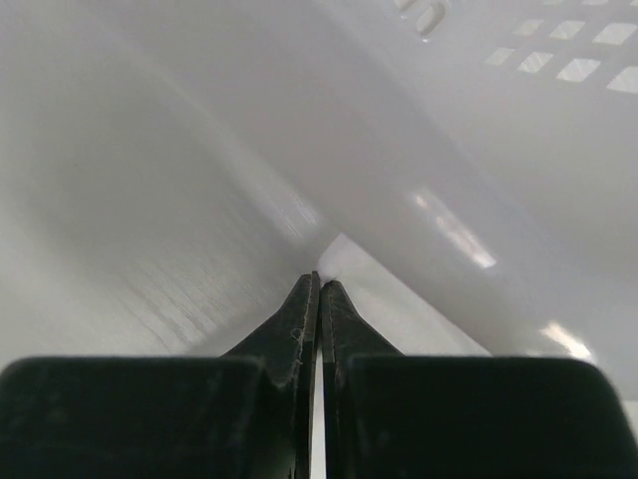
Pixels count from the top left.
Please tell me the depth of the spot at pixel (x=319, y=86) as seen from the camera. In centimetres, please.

13.9

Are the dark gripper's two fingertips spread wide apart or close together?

The two fingertips are close together, with almost no gap between them.

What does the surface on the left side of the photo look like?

A plain, pale grey surface

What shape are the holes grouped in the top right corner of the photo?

Roughly four-sided, like slanted rectangles

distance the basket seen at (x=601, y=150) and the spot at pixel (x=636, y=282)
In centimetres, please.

5.8

